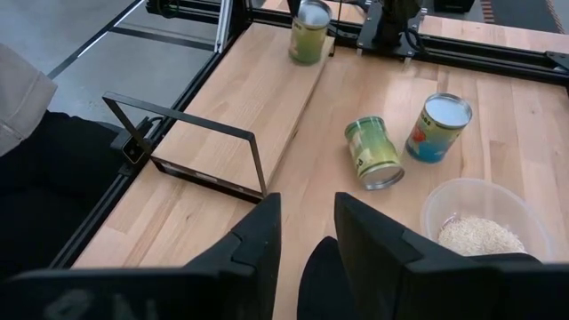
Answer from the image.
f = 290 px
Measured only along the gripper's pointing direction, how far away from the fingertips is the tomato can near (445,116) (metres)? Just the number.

0.317

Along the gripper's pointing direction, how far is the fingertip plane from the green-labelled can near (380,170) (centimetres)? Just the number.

29.5

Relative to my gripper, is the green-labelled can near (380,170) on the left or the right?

right

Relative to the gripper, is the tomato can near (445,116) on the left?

No

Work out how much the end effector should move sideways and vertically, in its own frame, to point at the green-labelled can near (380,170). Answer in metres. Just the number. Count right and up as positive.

(0.131, -0.107)

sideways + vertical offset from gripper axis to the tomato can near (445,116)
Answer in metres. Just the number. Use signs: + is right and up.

(0.226, -0.031)

